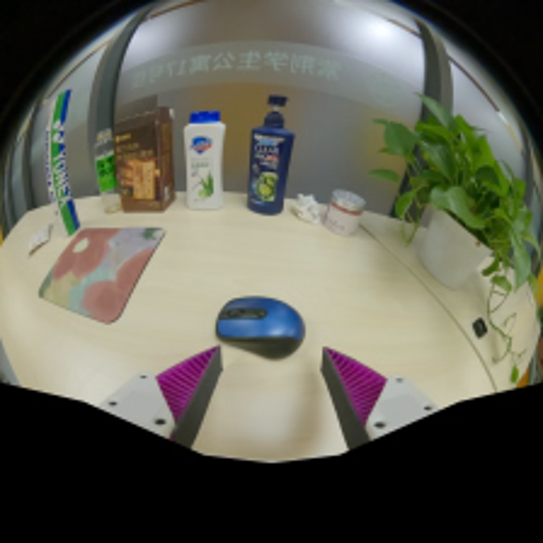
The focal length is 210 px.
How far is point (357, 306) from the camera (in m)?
0.27
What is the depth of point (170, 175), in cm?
38.5
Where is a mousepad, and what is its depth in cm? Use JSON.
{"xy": [98, 275], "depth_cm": 24.6}
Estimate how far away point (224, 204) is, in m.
0.43
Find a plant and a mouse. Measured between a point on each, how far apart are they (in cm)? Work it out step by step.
Plant: at (430, 156), depth ≈ 20.1 cm
Mouse: at (265, 326), depth ≈ 19.9 cm
Offset in the image plane ≈ 31.8 cm
Depth offset = 20.1 − 19.9 = 0.2 cm
Straight-line distance = √(offset in the image plane² + depth offset²) = √(31.8² + 0.2²) = 31.8 cm
